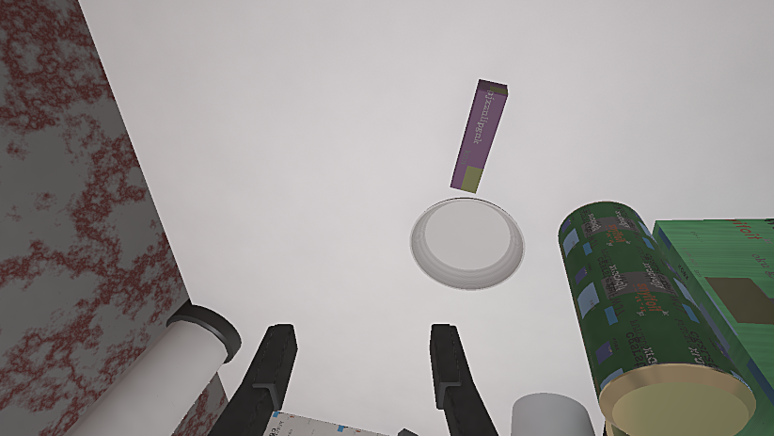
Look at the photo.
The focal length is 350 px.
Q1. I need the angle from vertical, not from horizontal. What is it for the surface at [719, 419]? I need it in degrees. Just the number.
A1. 90

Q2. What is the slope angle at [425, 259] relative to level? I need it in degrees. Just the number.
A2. 58

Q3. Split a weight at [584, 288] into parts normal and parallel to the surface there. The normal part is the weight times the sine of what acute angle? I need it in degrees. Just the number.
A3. 0

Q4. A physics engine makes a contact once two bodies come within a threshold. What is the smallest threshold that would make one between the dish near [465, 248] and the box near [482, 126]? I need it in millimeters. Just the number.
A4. 9

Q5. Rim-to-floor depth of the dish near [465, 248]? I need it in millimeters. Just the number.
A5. 15

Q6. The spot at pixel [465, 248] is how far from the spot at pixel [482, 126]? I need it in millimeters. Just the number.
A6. 108

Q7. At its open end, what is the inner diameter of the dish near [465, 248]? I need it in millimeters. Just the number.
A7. 82

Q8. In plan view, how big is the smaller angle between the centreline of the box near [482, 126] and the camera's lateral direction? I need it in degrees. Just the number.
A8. 82

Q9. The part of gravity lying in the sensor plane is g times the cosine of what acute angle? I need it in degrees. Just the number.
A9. 54

